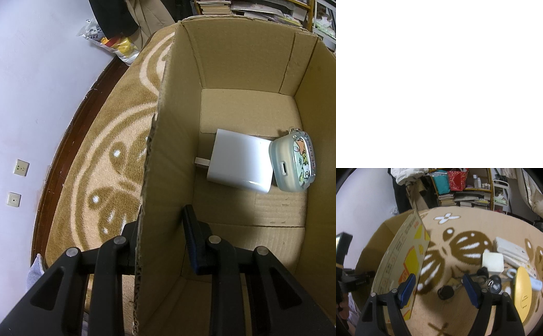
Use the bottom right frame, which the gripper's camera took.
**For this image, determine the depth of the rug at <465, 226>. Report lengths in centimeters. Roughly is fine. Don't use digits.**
twenty-four centimetres

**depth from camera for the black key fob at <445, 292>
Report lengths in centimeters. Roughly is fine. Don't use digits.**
fourteen centimetres

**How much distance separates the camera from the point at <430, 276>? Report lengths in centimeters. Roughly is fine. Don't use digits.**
eighteen centimetres

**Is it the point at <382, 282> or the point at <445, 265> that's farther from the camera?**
the point at <445, 265>

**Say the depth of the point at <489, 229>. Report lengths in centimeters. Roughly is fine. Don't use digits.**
twenty-one centimetres

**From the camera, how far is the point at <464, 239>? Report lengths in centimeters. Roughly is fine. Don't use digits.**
twenty-one centimetres

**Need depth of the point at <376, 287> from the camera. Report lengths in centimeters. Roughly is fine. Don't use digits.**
seven centimetres

